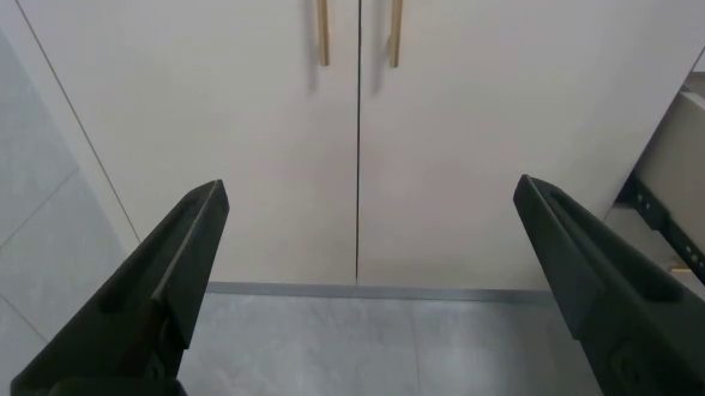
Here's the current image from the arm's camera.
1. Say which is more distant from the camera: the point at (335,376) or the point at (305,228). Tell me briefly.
The point at (335,376), I'd say.
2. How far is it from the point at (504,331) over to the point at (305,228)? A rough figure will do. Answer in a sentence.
They're about 20 inches apart.
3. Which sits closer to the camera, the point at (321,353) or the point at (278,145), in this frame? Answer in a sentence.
It's the point at (278,145).
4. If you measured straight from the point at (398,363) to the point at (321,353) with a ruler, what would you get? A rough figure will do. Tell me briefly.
Just about 6 inches.
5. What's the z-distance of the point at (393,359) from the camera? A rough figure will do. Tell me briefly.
Estimated at 32 inches.
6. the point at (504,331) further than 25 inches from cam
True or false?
true
